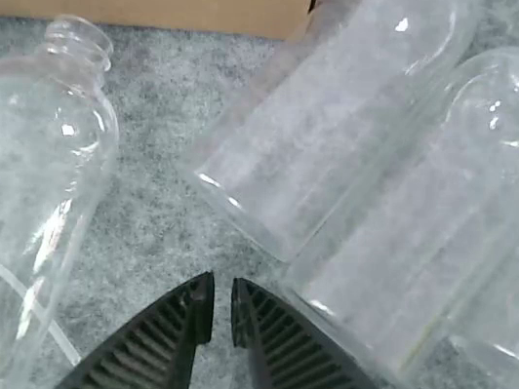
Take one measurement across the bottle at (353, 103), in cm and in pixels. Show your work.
True span: about 5.2 cm
Edges: (287, 44), (399, 145)
Apparent span = sqrt((399 - 287)^2 + (145 - 44)^2) = 151 px
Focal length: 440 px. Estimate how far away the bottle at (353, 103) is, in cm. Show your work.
Depth = focal length * true span / apparent span = 440 * 5.2 / 151 = 15.2 cm
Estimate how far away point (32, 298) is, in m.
0.137
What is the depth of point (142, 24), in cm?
14.7
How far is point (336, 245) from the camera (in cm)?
14.0
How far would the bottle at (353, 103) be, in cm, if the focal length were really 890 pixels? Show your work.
Depth = focal length * true span / apparent span = 890 * 5.2 / 151 = 30.6 cm
